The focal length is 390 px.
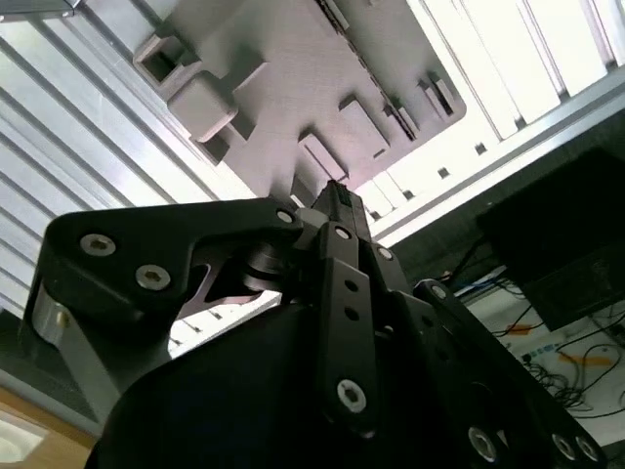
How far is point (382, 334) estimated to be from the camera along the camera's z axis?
98 mm

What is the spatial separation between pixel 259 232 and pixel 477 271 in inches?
54.02

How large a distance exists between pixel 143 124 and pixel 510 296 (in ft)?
4.267

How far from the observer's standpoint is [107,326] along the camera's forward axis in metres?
0.074

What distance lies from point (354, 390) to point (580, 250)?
1.175 meters

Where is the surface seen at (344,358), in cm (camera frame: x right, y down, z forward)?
(0.6, 2.4, 7.4)

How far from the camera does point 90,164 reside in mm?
388

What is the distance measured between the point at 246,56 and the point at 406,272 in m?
1.232

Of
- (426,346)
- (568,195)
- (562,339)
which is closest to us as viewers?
(426,346)

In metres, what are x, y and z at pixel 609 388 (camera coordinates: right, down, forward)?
(1.171, 0.616, 1.501)

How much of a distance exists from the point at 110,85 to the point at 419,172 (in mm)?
299

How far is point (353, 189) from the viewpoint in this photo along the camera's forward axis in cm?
38.4

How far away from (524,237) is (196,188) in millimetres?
1078

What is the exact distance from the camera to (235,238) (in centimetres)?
10.3

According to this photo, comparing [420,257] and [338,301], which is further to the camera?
[420,257]

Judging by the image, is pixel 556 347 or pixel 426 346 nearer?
pixel 426 346

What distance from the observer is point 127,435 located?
0.174ft

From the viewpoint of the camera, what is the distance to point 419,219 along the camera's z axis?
1.332 ft

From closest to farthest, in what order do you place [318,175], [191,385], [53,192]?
[191,385], [318,175], [53,192]

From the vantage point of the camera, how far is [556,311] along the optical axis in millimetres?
1099

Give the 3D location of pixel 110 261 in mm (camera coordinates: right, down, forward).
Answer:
(-39, 6, 76)

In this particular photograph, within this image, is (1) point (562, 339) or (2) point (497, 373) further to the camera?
(1) point (562, 339)

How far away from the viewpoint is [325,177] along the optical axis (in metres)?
0.378
